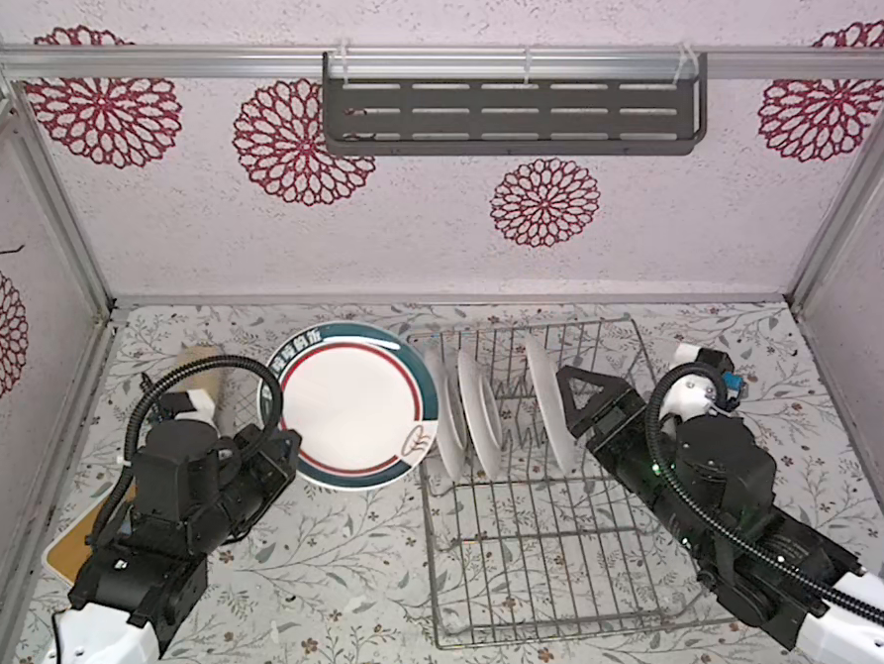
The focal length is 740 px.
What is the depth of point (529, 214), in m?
1.164
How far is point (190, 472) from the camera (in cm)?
58.2
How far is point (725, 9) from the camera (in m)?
0.914
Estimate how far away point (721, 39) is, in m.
0.943
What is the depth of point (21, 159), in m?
1.022
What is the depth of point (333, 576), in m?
0.932
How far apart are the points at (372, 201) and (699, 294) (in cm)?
58.8
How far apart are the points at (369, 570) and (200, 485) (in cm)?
39.3
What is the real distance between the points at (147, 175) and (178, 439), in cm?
63.9
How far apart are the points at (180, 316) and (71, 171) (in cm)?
26.9
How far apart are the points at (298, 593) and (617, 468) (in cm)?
46.0
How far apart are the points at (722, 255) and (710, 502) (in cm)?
78.8
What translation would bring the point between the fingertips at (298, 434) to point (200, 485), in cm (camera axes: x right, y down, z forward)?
-4.6, 2.4, -19.7
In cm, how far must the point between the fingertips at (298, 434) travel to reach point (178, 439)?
20.5
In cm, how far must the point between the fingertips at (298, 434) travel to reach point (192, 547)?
21.5
